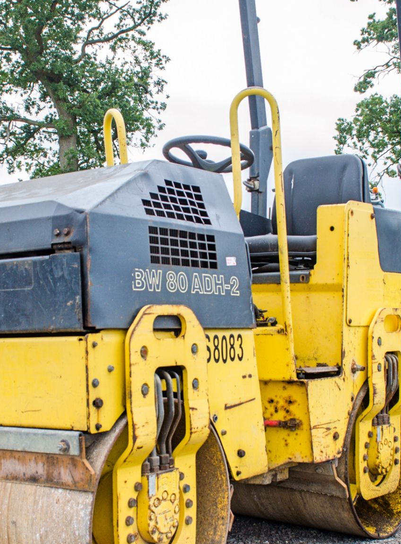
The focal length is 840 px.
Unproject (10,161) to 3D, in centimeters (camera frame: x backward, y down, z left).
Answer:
(-2148, -285, 492)

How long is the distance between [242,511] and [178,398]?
1.67 meters

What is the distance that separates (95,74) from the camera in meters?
21.0

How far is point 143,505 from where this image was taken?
2649 mm

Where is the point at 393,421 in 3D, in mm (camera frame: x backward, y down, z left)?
(-4117, 712, -921)

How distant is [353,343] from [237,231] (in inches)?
34.3

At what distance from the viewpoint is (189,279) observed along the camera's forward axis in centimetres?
290

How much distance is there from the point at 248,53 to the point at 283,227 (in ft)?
5.46

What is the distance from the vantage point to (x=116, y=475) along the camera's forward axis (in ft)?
8.40

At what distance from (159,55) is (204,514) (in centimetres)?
2096

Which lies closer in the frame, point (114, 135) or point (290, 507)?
point (290, 507)

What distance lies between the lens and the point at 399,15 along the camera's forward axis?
4343mm

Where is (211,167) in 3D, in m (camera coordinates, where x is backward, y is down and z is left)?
(-3.84, -0.48, -0.05)

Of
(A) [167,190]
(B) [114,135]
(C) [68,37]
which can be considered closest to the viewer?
(A) [167,190]

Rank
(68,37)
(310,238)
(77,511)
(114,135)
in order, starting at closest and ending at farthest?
(77,511) < (310,238) < (114,135) < (68,37)

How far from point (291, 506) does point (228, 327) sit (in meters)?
1.31

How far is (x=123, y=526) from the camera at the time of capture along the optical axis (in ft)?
8.46

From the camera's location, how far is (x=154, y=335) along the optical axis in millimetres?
2638

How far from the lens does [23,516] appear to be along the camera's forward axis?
2538 mm

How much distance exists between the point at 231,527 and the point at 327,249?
1398 millimetres

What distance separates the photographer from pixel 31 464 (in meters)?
2.56
